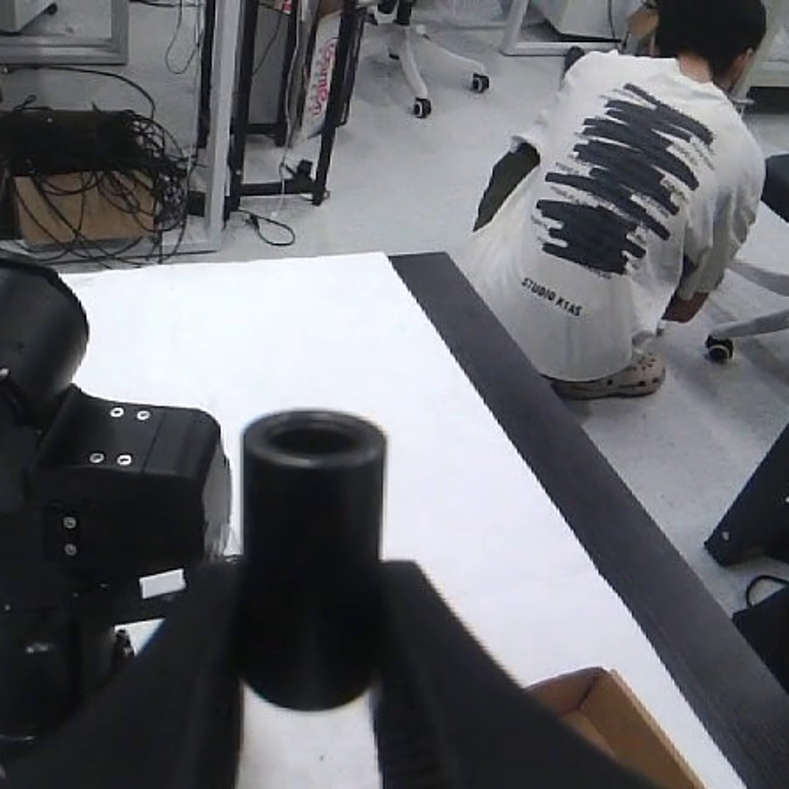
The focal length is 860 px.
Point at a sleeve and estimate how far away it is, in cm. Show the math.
Position in the image: (313, 530)
Opposite edges: (305, 710), (315, 410)
Size in the image = sqrt((315 - 305)**2 + (710 - 410)**2) = 300 px
Physical size ~ 3.7 cm
Distance from the camera = focal length * physical size / size in the image = 860 * 3.7 / 300 = 10.6 cm
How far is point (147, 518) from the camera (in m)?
0.320
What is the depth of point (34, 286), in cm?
31.8
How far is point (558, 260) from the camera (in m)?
1.568
